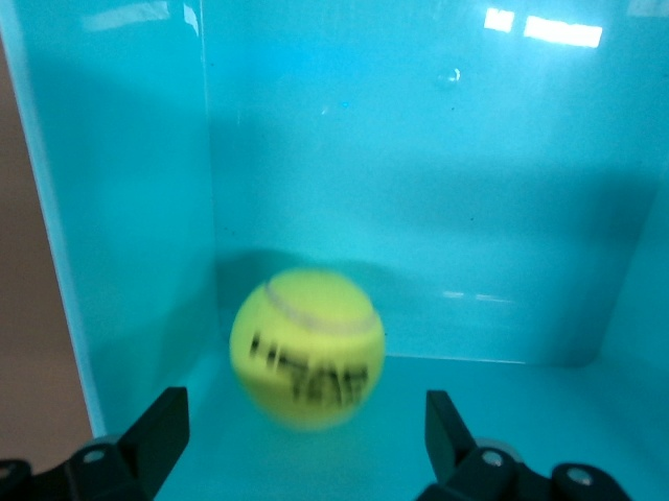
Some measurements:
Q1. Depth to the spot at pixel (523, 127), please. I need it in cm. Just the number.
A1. 18.8

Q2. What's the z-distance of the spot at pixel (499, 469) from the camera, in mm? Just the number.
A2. 100

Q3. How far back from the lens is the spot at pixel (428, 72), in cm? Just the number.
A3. 18.1

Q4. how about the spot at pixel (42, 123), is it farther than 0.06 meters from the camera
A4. yep

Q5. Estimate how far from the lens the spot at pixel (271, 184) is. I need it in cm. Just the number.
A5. 20.1

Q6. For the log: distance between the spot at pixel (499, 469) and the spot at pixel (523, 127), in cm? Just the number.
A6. 15.1

